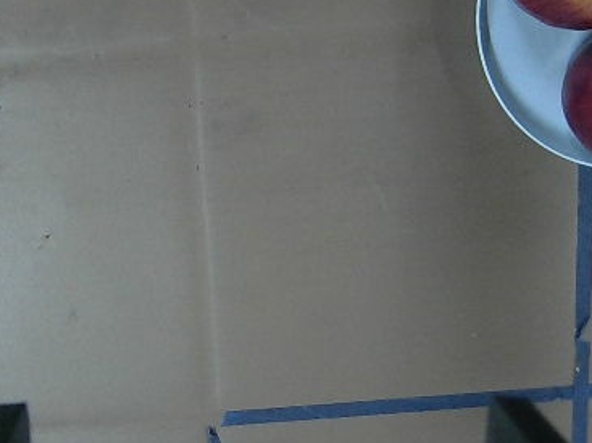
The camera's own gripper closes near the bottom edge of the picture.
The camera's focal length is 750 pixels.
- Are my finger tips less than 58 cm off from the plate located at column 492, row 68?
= Yes
